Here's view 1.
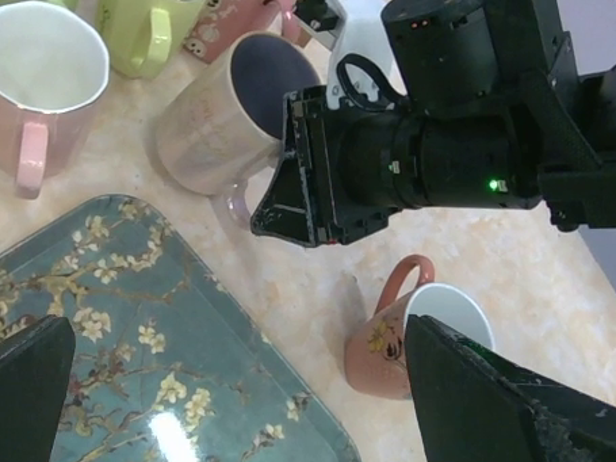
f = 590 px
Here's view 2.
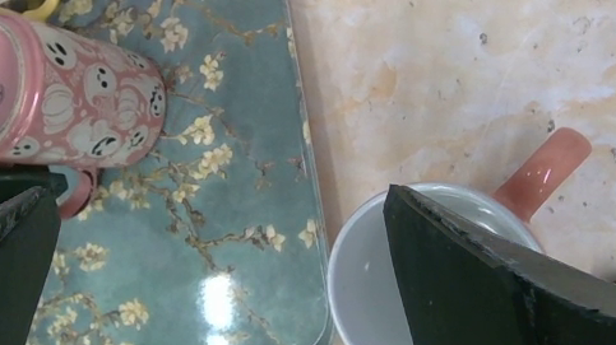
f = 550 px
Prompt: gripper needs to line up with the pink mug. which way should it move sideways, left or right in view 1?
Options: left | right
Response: left

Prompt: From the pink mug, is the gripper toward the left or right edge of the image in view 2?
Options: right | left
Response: right

